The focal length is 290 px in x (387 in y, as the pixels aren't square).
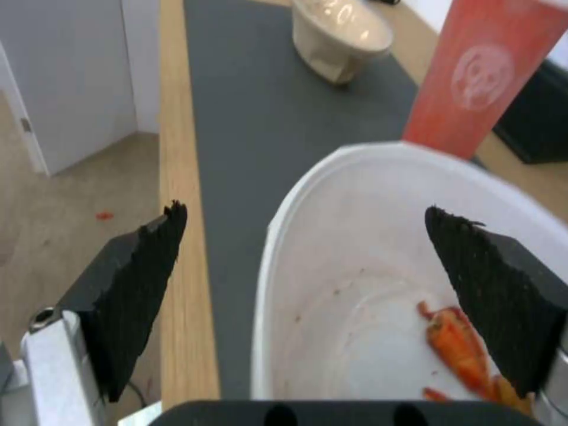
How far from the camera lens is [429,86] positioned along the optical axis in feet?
0.83

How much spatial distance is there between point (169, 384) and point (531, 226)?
243mm

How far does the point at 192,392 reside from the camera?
18.9cm

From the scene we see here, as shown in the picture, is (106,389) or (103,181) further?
(103,181)

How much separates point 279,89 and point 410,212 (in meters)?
0.28

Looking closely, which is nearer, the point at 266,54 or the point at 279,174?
the point at 279,174

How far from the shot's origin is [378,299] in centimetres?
23.8

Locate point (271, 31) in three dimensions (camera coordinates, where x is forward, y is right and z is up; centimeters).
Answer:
(53.3, -2.4, 25.3)

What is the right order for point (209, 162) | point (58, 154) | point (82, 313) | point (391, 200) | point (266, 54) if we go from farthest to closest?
point (58, 154), point (266, 54), point (209, 162), point (391, 200), point (82, 313)

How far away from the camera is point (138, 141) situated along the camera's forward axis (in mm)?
1365

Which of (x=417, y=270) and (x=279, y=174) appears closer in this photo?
(x=417, y=270)

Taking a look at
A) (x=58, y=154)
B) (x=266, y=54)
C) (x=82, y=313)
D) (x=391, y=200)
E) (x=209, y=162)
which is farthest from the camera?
(x=58, y=154)

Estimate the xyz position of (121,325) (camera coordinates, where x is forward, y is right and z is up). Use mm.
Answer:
(80, -46, -24)

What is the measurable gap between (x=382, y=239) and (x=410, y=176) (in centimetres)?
4.8

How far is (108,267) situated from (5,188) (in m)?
1.43

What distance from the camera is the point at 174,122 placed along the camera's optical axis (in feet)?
1.11

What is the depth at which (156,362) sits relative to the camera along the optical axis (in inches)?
35.99

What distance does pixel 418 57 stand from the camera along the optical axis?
61.2 centimetres

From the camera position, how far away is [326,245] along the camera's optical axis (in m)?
0.21

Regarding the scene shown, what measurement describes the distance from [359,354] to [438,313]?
0.07 meters

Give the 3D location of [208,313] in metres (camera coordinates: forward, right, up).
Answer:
(0.223, -0.059, -0.059)

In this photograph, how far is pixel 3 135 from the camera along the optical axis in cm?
121.6

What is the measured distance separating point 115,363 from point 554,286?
0.12m
